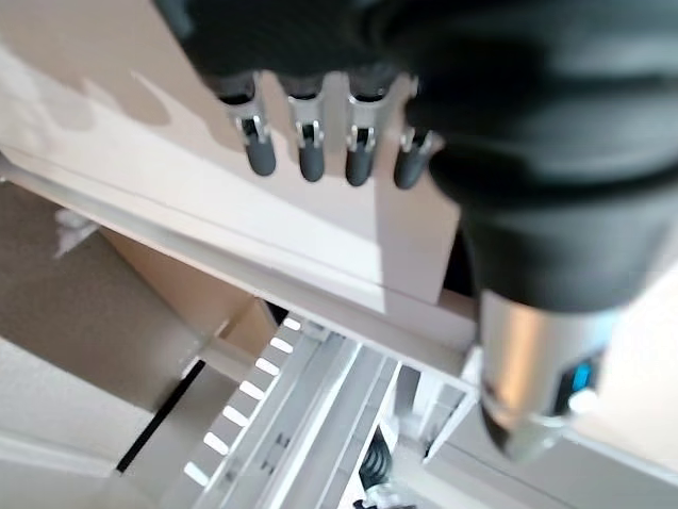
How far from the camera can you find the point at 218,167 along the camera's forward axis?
0.259 meters

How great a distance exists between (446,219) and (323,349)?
0.820 feet

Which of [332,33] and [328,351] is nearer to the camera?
[332,33]

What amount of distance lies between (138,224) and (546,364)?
0.441m

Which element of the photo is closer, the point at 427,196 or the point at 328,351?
the point at 427,196

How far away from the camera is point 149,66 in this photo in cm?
22.2

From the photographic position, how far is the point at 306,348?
0.387 m

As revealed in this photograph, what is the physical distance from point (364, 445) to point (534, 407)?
265mm

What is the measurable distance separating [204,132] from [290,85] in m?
0.146

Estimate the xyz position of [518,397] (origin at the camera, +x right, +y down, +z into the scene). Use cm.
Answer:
(4.2, 3.4, 7.6)

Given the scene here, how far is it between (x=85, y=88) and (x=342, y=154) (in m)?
0.230

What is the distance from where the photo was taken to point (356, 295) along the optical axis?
11.06 inches

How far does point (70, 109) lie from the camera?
312mm

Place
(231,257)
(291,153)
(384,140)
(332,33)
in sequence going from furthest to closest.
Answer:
(231,257)
(291,153)
(384,140)
(332,33)

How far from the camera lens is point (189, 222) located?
0.349 metres

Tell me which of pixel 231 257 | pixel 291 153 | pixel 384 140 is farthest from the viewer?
pixel 231 257

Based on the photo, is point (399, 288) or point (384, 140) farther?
point (399, 288)

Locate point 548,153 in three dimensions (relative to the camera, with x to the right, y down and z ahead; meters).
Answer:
(0.030, -0.014, 0.049)

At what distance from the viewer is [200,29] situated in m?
0.072

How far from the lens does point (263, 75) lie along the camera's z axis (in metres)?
0.176

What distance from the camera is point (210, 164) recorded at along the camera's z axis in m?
0.262

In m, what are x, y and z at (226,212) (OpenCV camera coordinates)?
(-0.099, -0.037, 0.298)

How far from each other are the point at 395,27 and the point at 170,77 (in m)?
0.215
